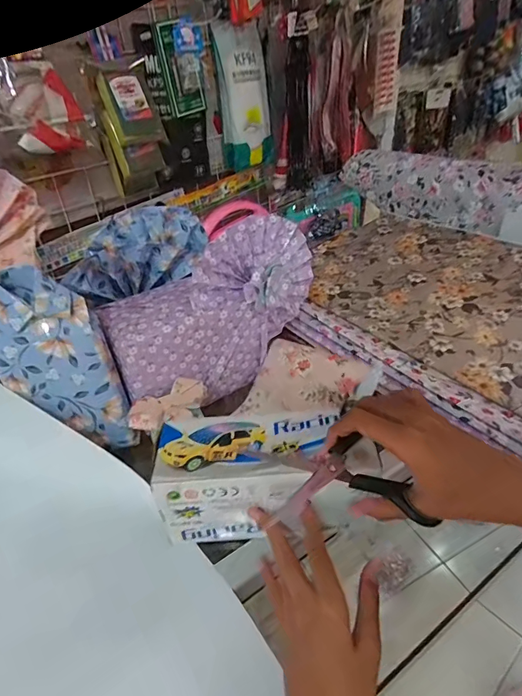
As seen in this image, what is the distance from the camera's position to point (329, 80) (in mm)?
912

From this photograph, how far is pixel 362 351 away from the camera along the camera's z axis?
0.55 meters

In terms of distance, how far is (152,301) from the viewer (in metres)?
0.49

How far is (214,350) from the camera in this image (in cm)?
50.4

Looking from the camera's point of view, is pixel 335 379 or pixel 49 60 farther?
pixel 49 60

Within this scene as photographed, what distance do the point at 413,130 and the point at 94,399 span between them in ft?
5.26

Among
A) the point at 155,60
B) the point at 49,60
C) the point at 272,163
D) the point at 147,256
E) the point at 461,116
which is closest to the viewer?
the point at 147,256

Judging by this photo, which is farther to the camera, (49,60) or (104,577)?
(49,60)

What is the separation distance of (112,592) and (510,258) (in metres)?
0.71

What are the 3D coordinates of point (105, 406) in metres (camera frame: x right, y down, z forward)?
(-0.167, 0.063, 0.459)

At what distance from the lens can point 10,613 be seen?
42.1 cm

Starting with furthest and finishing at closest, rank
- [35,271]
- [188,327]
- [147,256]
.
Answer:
1. [147,256]
2. [188,327]
3. [35,271]

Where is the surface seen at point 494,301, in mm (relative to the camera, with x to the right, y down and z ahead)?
(319, -63, 585)

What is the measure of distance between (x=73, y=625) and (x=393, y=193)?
0.82 meters

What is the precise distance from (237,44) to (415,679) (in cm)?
153.8

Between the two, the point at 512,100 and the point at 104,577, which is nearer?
the point at 104,577

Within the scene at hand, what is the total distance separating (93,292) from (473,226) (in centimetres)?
62.2

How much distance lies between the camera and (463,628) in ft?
3.96

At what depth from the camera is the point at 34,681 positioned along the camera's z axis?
1.318 feet

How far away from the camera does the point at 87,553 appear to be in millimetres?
486

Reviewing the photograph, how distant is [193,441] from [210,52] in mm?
736

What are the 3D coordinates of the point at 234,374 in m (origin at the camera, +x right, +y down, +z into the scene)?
(-0.033, 0.034, 0.543)

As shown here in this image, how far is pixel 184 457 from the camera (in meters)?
0.37
